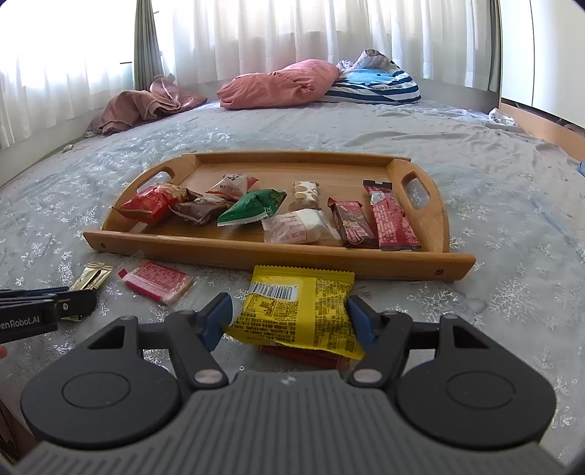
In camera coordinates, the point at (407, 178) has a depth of 0.33m.
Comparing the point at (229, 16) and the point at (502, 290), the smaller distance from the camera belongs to the point at (502, 290).
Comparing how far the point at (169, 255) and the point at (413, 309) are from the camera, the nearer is the point at (413, 309).
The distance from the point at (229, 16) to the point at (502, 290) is 1.92m.
